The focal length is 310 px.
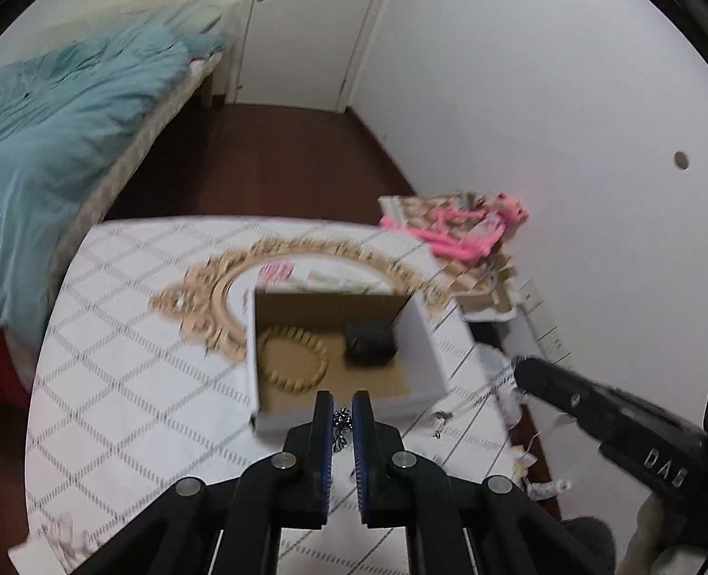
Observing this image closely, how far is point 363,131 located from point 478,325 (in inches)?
61.84

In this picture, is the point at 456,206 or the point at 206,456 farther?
the point at 456,206

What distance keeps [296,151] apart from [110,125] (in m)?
1.277

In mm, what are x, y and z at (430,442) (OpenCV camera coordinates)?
(87, 168, 302)

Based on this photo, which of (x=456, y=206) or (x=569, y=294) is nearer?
(x=569, y=294)

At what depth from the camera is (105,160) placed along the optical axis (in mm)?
397

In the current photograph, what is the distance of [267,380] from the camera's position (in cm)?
29.4

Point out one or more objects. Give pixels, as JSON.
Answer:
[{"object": "silver chain", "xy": [341, 425]}]

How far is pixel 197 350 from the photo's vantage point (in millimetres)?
291

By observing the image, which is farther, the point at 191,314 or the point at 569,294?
the point at 569,294

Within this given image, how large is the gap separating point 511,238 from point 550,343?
360mm

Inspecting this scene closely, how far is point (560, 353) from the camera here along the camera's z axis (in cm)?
73.5

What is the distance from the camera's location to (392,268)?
0.465 metres

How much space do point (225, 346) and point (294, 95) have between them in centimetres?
232.8

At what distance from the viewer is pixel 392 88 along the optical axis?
158.1cm

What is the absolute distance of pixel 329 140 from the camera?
5.935 ft

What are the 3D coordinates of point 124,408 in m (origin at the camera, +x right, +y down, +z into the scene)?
(-0.224, 0.113, 0.224)

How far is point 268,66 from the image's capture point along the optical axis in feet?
5.790
